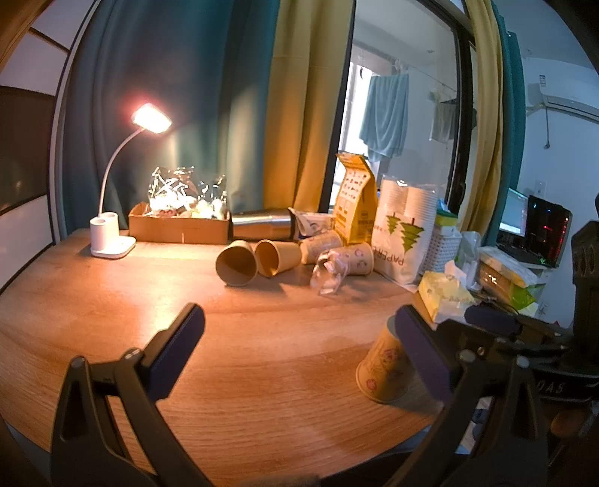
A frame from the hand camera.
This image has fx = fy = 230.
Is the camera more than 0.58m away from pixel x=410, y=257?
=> No
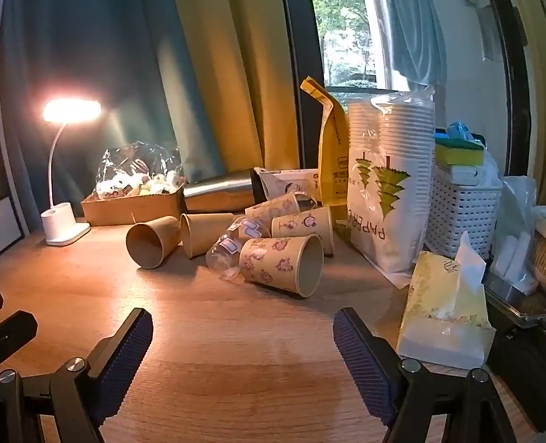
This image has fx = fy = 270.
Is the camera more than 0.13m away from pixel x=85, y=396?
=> No
